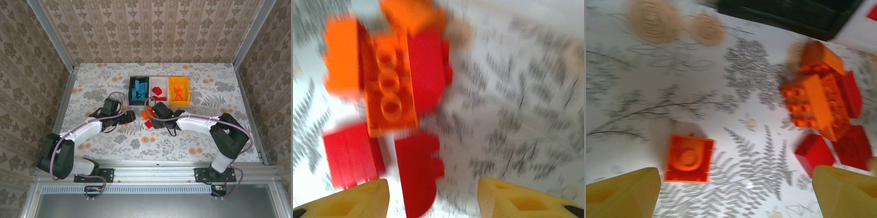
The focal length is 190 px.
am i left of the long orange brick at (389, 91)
nope
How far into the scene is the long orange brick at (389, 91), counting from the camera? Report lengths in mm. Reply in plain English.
Somewhere near 117 mm.
